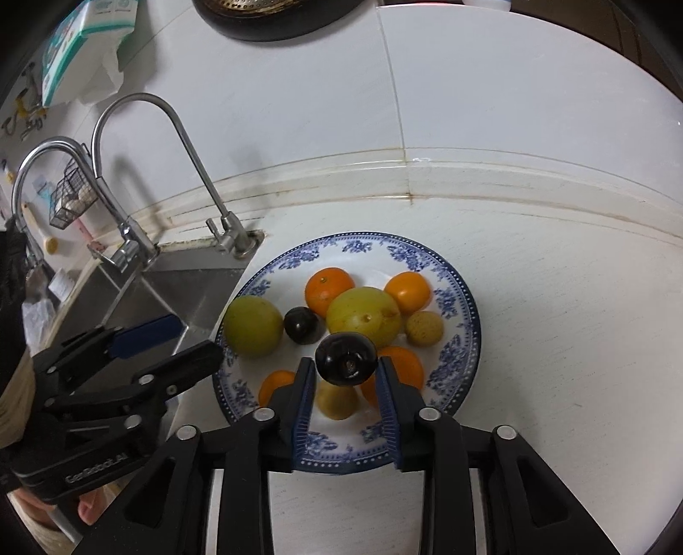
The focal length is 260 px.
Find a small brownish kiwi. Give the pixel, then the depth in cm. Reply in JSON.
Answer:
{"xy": [424, 328], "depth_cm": 17.1}

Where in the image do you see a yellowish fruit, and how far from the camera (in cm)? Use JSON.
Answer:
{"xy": [337, 399], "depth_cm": 15.0}

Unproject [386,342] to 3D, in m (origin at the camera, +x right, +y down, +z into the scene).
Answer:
(0.026, 0.032, 0.164)

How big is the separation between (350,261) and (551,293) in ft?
0.638

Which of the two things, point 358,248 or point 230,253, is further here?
point 230,253

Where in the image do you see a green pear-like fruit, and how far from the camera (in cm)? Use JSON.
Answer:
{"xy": [253, 325], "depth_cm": 18.2}

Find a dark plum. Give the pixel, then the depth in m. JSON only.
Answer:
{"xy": [346, 360], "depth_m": 0.109}

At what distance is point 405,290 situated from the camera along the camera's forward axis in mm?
189

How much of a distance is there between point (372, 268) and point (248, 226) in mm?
219

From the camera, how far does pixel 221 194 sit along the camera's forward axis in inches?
14.76

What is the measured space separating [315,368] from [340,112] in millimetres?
284

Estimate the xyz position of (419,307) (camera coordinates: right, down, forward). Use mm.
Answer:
(55, 11, 191)

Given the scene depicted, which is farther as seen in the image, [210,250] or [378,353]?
[210,250]

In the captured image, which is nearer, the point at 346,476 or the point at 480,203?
the point at 346,476

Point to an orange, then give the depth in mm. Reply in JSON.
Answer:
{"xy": [329, 288], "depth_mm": 198}

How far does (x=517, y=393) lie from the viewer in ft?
0.472

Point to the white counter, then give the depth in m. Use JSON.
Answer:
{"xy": [555, 320], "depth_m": 0.167}

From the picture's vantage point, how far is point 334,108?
0.254 m

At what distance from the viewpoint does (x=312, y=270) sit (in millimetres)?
255

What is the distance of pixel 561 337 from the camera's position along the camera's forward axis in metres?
0.157

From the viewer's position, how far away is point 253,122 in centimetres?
28.0

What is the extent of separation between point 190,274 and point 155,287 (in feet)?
0.367

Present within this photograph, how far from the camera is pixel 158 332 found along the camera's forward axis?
146 millimetres
